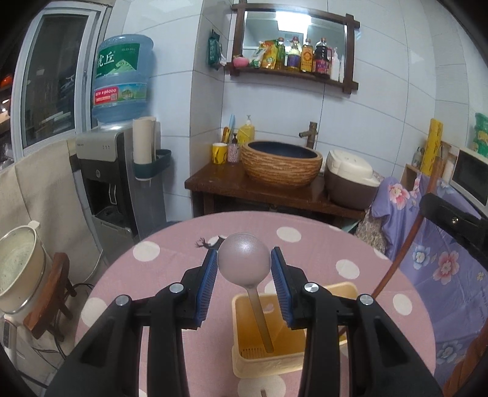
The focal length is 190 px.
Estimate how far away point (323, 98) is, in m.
0.883
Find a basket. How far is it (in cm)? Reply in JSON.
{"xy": [251, 361], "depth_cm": 11.0}
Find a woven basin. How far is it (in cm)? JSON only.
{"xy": [273, 163], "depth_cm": 70.2}
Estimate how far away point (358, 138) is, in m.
0.939
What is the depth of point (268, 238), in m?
0.488
